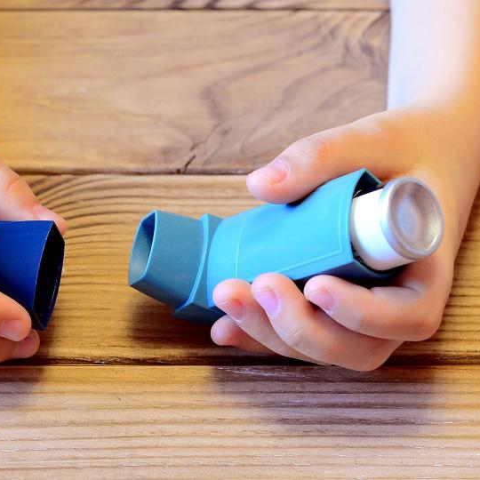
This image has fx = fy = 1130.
From where this photo was taken, how far away is the dark blue inhaler cap? Tell me briefly.
Estimated at 31.1 cm.

Range to the blue inhaler? Tell me briefly.
Around 29.2 cm.

